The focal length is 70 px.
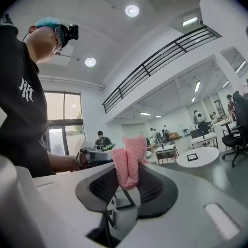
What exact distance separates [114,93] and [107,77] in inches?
57.30

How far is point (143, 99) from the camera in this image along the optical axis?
3.236 metres

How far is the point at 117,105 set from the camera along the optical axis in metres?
3.412

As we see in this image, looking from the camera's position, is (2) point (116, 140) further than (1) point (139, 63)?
Yes

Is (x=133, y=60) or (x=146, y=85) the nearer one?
(x=146, y=85)

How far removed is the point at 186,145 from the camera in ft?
11.444

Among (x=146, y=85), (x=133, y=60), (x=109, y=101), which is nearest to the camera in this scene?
(x=146, y=85)

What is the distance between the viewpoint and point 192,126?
476.0 centimetres

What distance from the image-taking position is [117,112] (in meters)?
3.478

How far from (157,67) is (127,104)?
1.850 metres

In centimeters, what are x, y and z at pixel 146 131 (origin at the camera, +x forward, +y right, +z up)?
(644.3, 199.3, -68.2)

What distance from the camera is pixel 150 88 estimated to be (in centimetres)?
225.9

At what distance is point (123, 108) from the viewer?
10.388 feet

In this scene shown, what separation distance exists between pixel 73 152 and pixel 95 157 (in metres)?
3.739

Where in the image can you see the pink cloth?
[130, 159]

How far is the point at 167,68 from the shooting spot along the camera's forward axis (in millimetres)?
1772

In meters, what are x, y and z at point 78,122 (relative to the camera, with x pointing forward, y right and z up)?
(3.463, -2.365, 0.091)

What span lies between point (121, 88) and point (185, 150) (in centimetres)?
446.3
